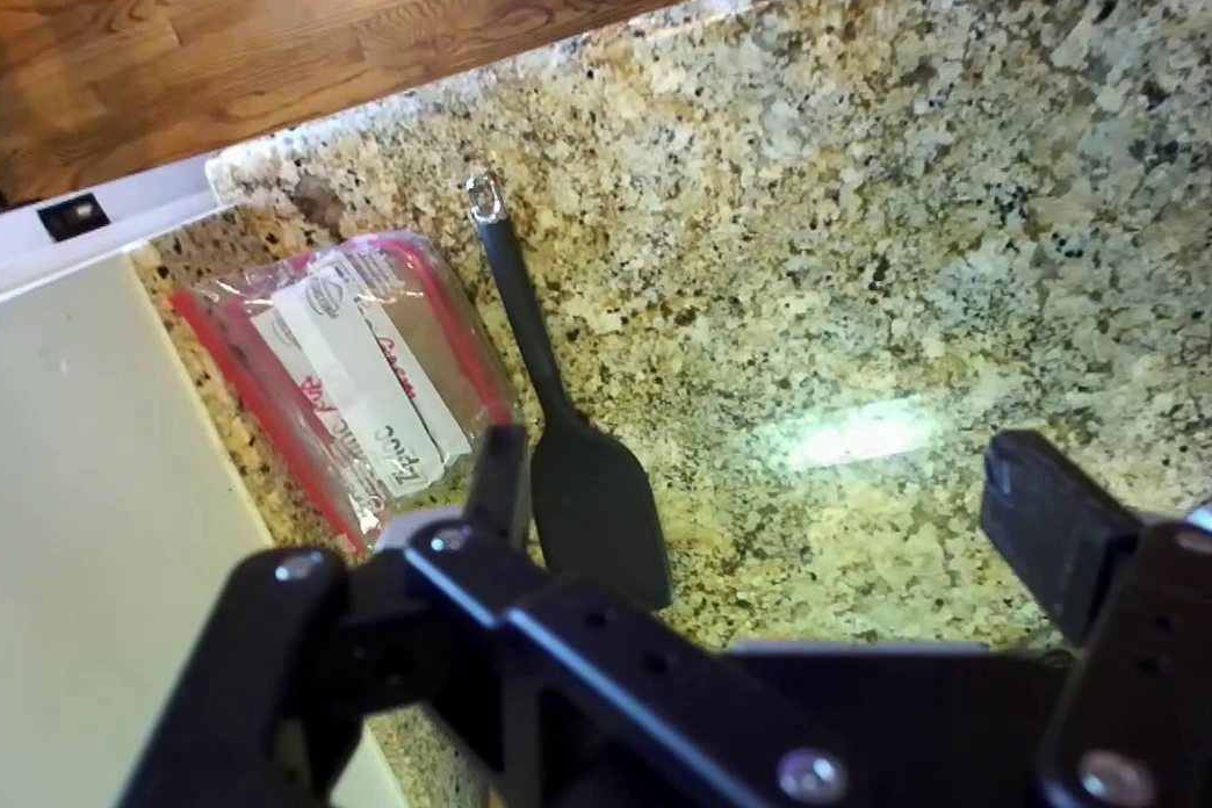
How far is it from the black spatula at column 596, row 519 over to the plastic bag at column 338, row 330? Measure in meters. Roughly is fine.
0.24 m

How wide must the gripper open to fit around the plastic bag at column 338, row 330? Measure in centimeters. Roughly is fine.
16 cm

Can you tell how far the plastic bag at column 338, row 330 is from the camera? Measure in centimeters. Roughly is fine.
55 cm

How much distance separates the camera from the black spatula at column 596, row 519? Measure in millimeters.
647 mm

